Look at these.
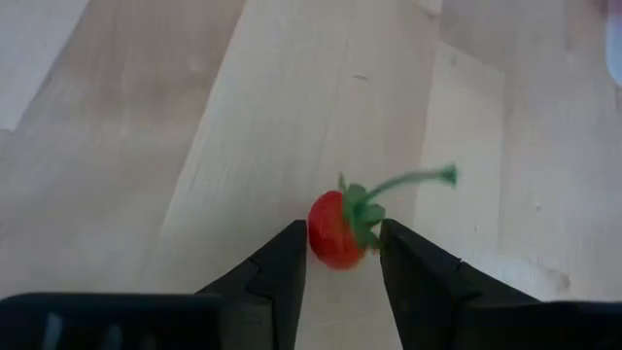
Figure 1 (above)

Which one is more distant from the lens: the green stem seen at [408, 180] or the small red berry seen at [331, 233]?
the green stem
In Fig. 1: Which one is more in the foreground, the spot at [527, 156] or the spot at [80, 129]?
the spot at [80, 129]
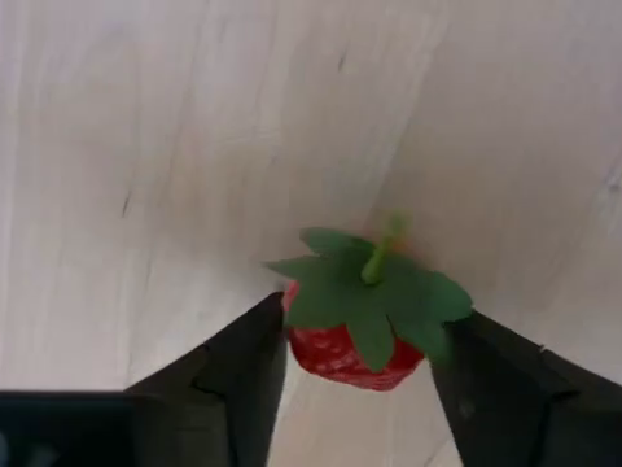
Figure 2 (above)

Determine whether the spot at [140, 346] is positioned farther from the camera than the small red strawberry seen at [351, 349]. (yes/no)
yes
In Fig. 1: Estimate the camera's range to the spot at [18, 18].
10.0 centimetres
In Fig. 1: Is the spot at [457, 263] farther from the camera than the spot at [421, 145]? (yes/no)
no
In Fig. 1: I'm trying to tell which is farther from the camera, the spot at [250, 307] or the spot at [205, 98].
the spot at [205, 98]
